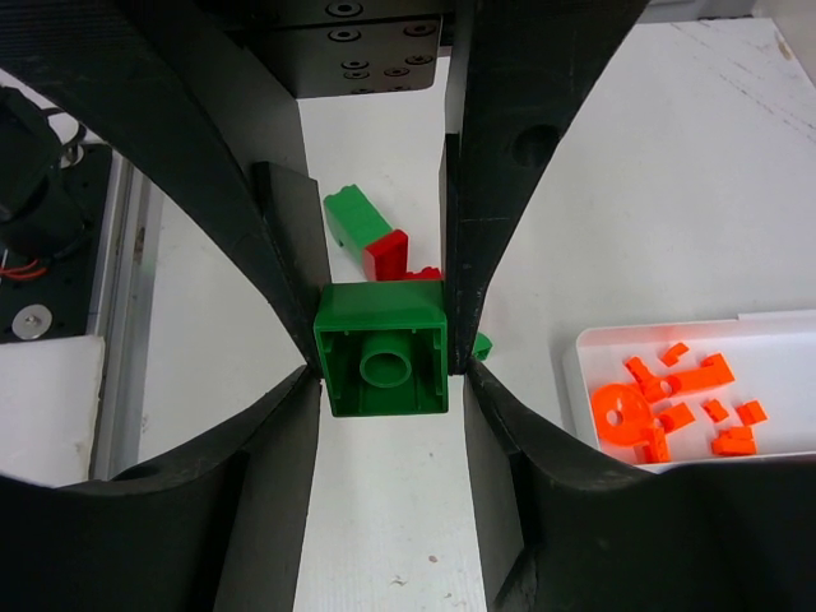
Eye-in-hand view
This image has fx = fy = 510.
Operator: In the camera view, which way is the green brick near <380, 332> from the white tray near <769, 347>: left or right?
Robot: left
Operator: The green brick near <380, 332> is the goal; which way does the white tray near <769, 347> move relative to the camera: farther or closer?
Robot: closer
